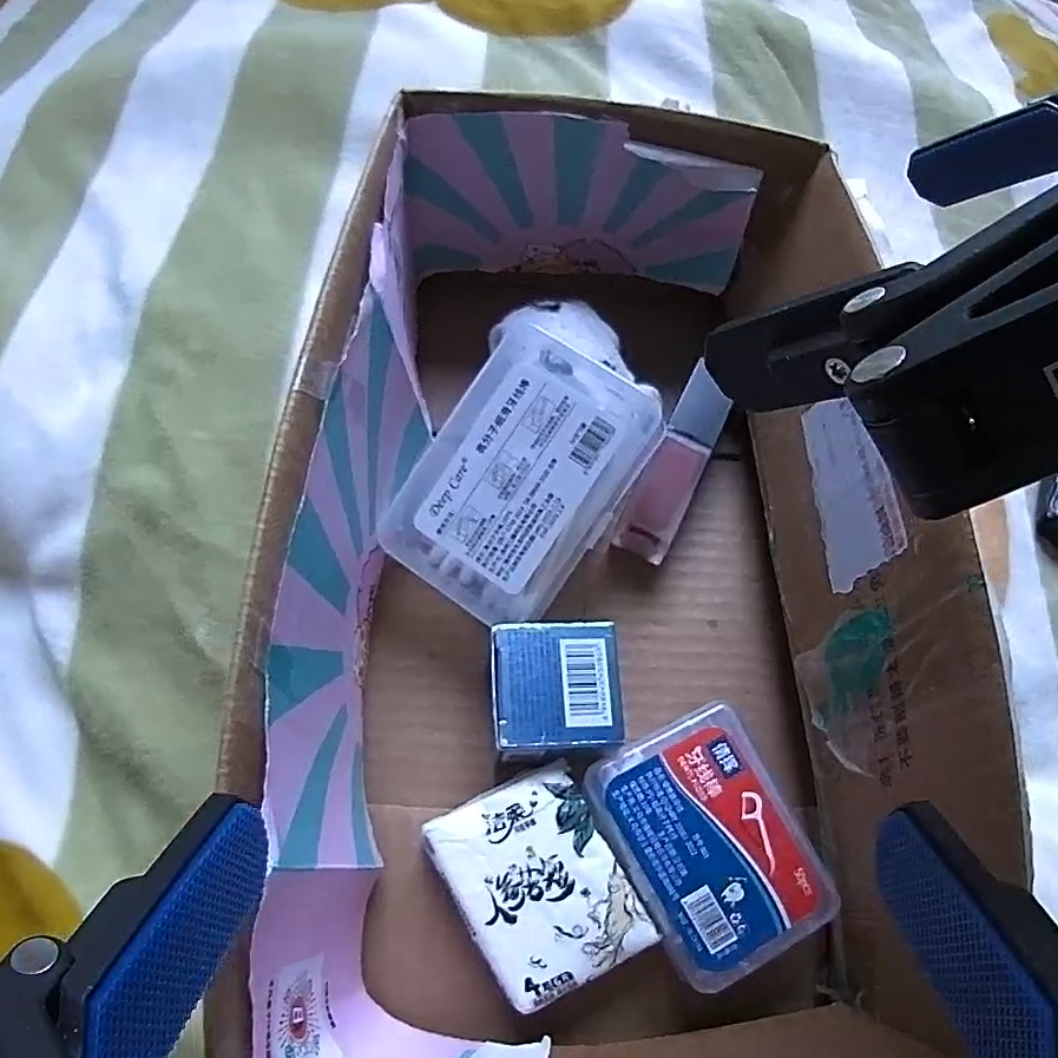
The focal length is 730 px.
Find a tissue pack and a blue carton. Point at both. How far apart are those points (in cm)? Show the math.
Tissue pack: at (533, 886), depth: about 19.3 cm
Blue carton: at (557, 685), depth: about 20.9 cm
Offset across the image: about 5.6 cm
Depth offset = 20.9 - 19.3 = 1.6 cm
Distance = sqrt(offset across the image^2 + depth offset^2) = sqrt(5.6^2 + 1.6^2) = 5.8 cm
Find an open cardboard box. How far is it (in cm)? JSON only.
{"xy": [911, 703], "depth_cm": 18.2}
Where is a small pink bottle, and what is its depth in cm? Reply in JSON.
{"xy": [675, 479], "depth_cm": 25.6}
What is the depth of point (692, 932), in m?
0.19
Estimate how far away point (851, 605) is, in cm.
21.1
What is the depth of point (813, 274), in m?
0.24
